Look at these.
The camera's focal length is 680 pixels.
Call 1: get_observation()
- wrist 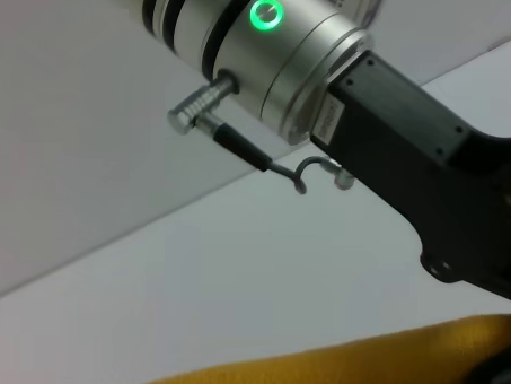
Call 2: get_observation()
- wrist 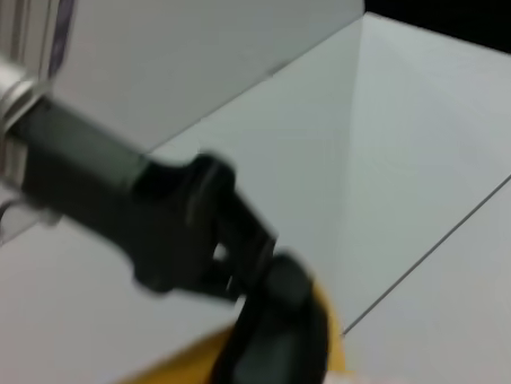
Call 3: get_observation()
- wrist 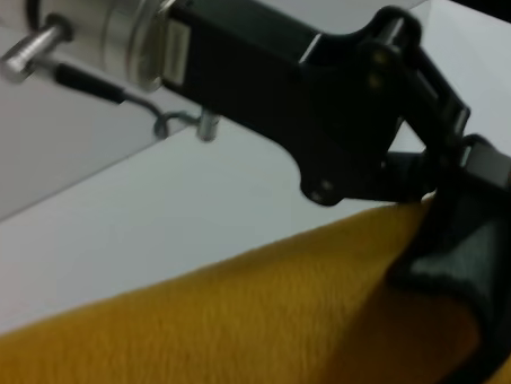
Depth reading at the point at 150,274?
approx. 0.679 m
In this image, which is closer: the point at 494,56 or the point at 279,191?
the point at 279,191
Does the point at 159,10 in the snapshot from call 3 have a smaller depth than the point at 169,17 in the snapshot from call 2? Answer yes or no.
yes
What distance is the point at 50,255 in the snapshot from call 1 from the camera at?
approx. 0.772 m
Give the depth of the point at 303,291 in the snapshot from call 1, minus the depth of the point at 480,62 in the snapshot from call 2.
-0.217 m
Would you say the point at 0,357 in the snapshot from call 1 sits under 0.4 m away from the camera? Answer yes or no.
no
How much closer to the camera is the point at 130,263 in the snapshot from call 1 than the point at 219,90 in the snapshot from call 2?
0.132 m
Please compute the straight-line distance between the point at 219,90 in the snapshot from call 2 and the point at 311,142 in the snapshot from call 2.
approx. 0.148 m
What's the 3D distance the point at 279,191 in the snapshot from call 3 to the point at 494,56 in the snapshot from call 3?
approx. 0.346 m
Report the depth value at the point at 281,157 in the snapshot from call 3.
approx. 0.780 m
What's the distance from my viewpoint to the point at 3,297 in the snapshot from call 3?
approx. 0.681 m
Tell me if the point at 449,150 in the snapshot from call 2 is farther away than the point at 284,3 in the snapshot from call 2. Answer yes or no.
no
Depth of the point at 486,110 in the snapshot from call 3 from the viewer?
approx. 0.780 m
